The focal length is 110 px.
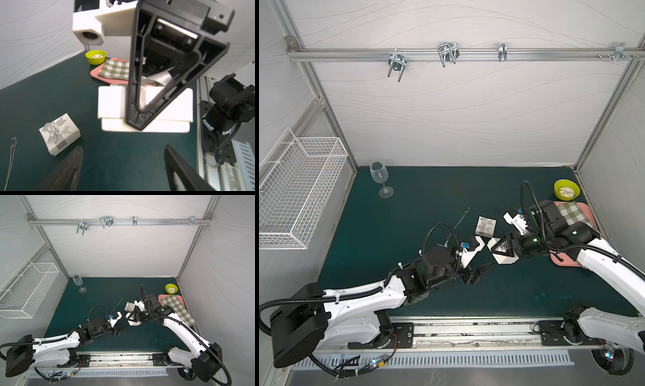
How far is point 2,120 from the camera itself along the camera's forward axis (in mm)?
319

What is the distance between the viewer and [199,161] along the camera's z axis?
27.4 centimetres

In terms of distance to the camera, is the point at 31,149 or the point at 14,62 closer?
the point at 31,149

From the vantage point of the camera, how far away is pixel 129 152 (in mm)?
277

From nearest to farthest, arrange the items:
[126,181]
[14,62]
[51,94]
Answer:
[126,181], [51,94], [14,62]

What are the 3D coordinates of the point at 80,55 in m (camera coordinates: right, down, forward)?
(-0.305, -0.242, 0.679)

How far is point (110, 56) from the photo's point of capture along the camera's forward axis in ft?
2.415

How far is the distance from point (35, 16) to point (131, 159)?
673 millimetres

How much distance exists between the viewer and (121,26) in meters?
0.105

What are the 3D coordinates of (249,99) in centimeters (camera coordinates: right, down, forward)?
(25.7, 0.9, 23.6)

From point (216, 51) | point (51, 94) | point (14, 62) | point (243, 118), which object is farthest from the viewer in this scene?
point (14, 62)

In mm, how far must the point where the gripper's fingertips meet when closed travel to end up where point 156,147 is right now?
225

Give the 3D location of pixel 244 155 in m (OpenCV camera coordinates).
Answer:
(0.294, 0.141, 0.285)

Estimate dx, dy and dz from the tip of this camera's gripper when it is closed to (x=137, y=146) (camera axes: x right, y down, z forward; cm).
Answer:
(3.0, 7.9, 19.2)

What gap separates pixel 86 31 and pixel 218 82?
332mm

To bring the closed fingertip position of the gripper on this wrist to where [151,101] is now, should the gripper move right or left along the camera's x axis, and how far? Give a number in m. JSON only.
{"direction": "right", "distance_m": 0.023}

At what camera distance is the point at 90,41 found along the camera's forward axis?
0.391ft

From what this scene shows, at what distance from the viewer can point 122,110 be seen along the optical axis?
0.087 m

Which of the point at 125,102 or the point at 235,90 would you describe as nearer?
the point at 125,102

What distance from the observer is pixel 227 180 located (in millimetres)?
250

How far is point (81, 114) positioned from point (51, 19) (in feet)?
1.671

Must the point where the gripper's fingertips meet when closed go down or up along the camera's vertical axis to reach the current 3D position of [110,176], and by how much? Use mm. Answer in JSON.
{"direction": "down", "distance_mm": 119}

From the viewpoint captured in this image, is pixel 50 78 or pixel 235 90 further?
pixel 50 78

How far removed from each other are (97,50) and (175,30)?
618mm

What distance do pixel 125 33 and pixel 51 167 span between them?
1.006ft

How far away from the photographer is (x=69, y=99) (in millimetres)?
400
